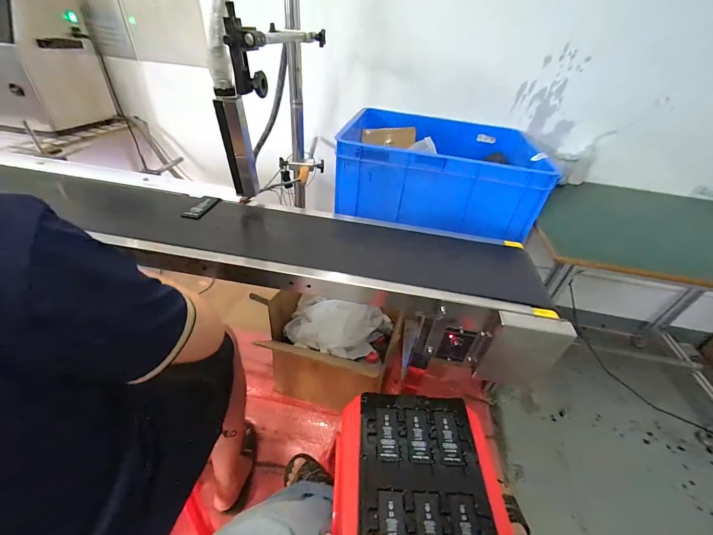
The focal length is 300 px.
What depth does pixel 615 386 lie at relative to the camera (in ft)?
3.959

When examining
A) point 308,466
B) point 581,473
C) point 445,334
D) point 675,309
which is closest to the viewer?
point 445,334

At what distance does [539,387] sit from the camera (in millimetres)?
1230

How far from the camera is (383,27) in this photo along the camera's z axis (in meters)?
1.048

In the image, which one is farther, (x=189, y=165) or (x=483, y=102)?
(x=189, y=165)

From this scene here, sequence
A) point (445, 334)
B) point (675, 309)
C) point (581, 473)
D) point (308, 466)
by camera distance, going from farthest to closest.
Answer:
1. point (675, 309)
2. point (581, 473)
3. point (308, 466)
4. point (445, 334)

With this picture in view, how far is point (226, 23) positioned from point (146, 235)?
22.60 inches

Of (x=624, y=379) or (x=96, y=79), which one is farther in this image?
(x=624, y=379)

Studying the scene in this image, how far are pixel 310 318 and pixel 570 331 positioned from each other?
2.411 ft

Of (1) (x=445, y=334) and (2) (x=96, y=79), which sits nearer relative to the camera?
(1) (x=445, y=334)

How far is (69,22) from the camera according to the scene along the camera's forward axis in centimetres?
100.7

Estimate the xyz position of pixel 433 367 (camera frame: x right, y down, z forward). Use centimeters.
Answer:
(32.0, 41.5, 124.5)

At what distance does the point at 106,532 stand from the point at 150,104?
1.518 meters

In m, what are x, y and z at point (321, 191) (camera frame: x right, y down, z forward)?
(-0.158, -0.348, 1.373)

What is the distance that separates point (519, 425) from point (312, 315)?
88.9cm

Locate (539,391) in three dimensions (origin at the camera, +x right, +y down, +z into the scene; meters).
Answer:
(0.743, 0.502, 1.218)

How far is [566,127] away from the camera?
107.3 cm

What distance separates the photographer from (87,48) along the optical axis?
107.3cm

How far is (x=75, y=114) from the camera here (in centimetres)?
110.3

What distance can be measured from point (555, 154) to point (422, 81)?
1.824ft

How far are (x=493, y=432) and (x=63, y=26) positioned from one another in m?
2.051

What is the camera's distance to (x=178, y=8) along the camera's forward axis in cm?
116.4

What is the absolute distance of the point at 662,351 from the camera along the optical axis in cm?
130.9
